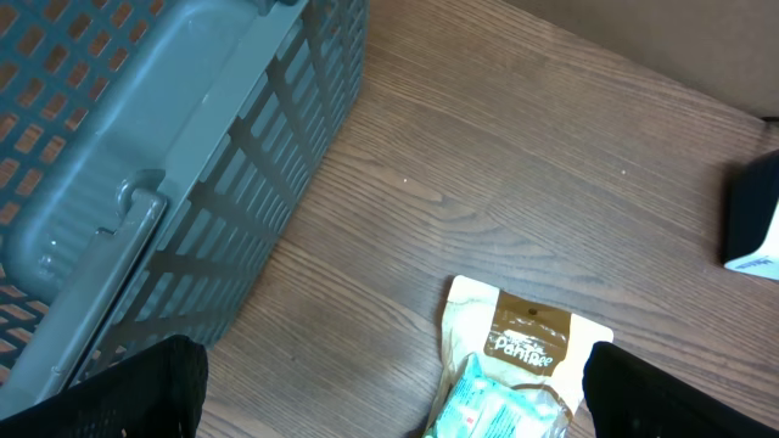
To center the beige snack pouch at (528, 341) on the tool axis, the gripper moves 0.12 m to the right and 0.18 m down.
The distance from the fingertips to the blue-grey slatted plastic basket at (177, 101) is 0.44 m.
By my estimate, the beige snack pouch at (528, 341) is 0.35 m from the camera.
